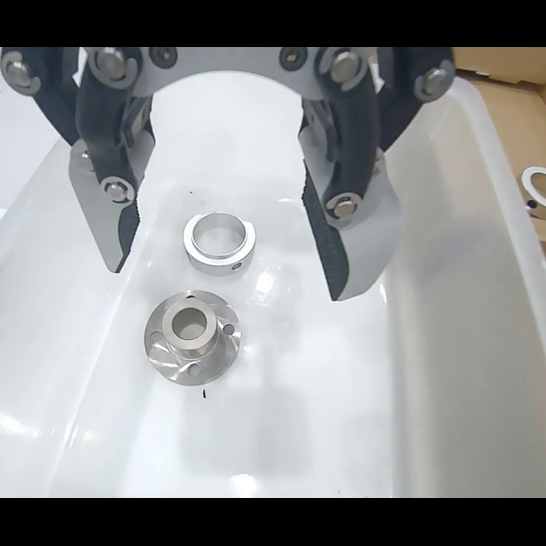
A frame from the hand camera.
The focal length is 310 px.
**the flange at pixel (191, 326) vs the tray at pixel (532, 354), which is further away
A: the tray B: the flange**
B

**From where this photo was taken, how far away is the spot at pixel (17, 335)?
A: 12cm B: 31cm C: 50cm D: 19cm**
A

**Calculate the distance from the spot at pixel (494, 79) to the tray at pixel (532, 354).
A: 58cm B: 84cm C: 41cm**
C

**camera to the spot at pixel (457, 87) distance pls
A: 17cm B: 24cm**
A

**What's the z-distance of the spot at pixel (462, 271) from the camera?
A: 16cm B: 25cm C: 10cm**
A

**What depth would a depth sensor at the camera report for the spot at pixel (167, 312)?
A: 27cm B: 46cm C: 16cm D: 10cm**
C

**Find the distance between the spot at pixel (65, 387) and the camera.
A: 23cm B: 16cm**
B

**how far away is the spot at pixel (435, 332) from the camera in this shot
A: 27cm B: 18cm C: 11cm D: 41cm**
B

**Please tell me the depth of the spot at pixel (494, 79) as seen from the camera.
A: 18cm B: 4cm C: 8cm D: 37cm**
D

